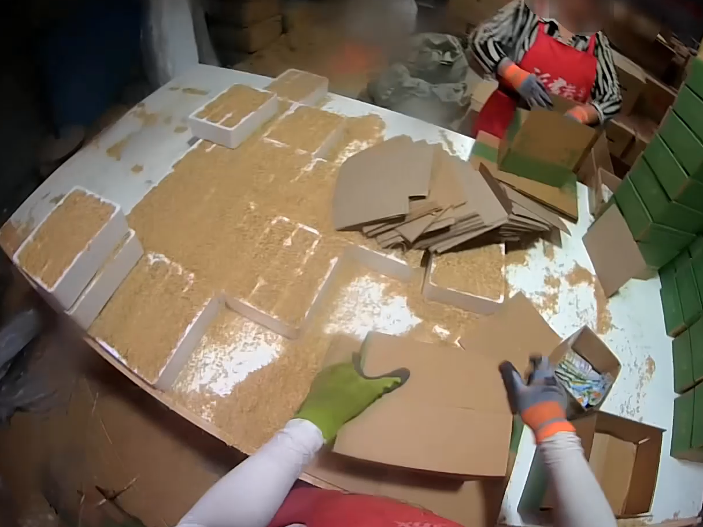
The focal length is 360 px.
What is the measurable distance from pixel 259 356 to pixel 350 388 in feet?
1.085

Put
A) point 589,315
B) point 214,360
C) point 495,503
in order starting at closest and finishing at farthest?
point 495,503 → point 214,360 → point 589,315

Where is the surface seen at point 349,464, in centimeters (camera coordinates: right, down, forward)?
(-0.6, 36.0, 55.9)

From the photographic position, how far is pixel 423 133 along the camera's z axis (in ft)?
3.957

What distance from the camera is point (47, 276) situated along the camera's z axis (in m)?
0.490

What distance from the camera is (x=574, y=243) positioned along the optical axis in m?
1.002

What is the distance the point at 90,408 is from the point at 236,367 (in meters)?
1.183

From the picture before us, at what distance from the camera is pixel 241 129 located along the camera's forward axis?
0.942 metres

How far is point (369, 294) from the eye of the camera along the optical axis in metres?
0.826

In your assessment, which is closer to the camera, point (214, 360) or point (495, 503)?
point (495, 503)

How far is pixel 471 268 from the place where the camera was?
0.813m

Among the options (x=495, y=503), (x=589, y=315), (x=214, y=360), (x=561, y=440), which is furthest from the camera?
(x=589, y=315)

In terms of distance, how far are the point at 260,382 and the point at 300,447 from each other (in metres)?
0.320

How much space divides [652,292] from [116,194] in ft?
5.989

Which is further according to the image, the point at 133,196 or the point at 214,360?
the point at 133,196

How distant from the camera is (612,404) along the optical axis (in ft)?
2.291

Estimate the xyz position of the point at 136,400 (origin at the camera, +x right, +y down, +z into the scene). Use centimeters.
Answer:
(-91.0, 60.5, 122.5)

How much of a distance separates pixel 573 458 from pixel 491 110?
1305mm

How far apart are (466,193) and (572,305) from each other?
1.562ft

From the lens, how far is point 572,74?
0.952m

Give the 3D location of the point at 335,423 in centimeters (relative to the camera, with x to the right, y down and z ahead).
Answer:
(-2.0, 19.4, 39.8)

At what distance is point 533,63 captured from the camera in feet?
3.228
